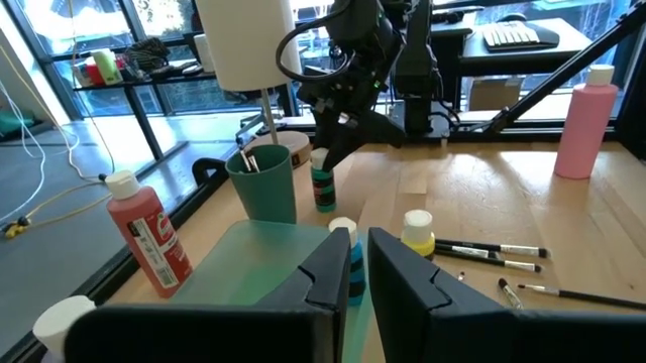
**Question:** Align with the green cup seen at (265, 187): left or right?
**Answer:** I'd say left.

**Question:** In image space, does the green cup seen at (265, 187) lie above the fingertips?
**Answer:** Yes.

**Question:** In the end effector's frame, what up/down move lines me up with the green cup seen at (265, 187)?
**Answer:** Move the gripper 0.085 m down.

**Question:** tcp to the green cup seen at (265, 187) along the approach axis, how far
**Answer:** 0.282 m more.

